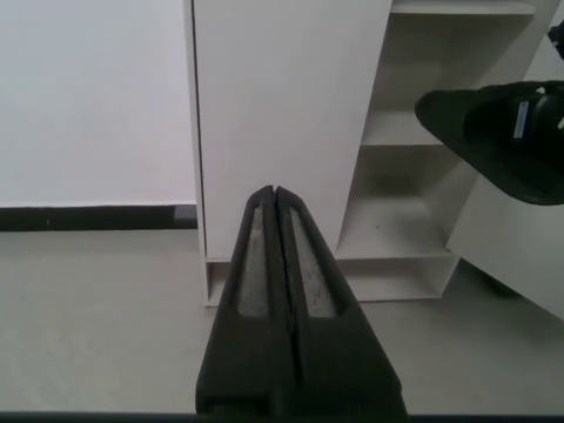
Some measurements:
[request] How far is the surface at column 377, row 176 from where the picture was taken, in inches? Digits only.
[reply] 30.1
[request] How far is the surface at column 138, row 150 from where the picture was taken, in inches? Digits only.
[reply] 26.4
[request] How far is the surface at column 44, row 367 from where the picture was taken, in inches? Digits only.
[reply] 20.5
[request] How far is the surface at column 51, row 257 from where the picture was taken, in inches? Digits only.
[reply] 26.4
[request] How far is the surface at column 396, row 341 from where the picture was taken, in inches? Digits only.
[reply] 25.3
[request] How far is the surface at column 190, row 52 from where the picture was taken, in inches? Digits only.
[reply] 15.3
